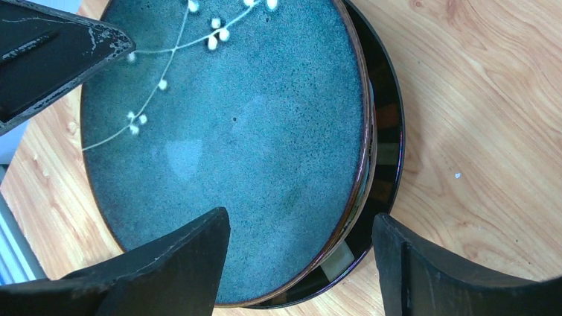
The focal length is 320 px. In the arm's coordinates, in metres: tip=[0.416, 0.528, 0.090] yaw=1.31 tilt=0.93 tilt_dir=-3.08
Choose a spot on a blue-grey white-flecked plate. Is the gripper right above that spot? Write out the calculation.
Blue-grey white-flecked plate: pixel (242, 141)
Going straight down, the gripper lands at: (312, 211)
Gap right in the picture ~ -0.051 m
Gap up in the picture ~ 0.039 m
Picture right, in the arm's axes = (cos(yaw), sin(yaw)) = (cos(1.31), sin(1.31)) = (0.258, 0.966)
Picture up, in the arm's axes = (-sin(yaw), cos(yaw)) = (-0.966, 0.258)
Move = gap right * picture right + gap up * picture up = -0.051 * (0.258, 0.966) + 0.039 * (-0.966, 0.258) = (-0.051, -0.039) m
Goal = tip + move = (0.416, 0.528) + (-0.051, -0.039) = (0.365, 0.489) m
Length of the move = sqrt((-0.051)**2 + (-0.039)**2) = 0.064 m
Lined up (within 0.02 m)? 0.064 >= 0.02, so no
